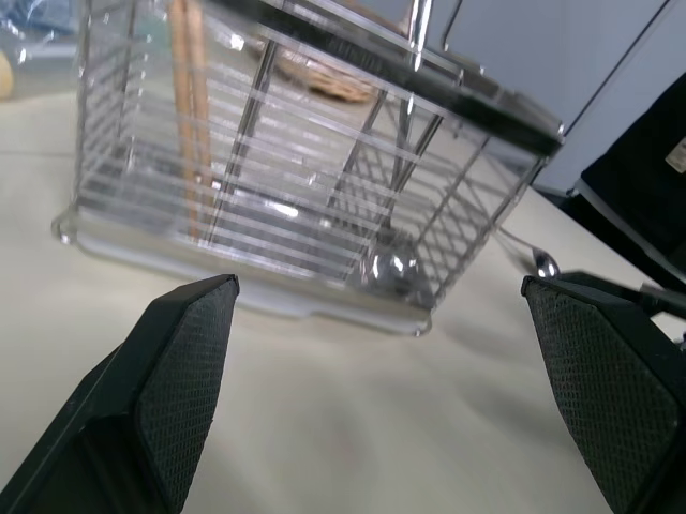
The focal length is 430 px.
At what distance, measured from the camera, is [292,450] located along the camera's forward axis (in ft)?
0.555

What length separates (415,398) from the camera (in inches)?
8.72

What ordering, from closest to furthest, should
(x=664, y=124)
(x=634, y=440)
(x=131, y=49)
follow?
(x=634, y=440) → (x=131, y=49) → (x=664, y=124)

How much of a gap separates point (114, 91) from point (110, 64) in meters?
0.010

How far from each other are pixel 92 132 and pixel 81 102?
16 millimetres

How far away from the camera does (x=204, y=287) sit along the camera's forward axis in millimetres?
87

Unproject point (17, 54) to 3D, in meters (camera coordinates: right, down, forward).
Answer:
(-0.209, -0.133, 0.272)

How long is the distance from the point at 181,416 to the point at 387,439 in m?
0.145

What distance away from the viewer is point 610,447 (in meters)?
0.071

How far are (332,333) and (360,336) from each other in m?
0.018

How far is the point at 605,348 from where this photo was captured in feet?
0.235

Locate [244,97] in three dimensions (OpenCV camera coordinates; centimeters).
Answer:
(-4.0, -6.7, 17.6)

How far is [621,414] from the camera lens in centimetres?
6.7

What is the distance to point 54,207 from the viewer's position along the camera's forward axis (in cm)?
21.5

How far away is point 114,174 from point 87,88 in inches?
1.64

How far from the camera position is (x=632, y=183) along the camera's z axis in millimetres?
841

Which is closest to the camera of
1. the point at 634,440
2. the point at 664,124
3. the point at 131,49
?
the point at 634,440

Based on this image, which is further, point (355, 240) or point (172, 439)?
point (355, 240)

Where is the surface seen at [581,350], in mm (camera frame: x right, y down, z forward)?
(45, 17, 79)

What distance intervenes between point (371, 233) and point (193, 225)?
9.0cm

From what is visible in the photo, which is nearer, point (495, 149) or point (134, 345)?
point (134, 345)

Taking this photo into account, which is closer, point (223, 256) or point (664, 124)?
point (223, 256)

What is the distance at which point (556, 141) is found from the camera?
18.5 centimetres
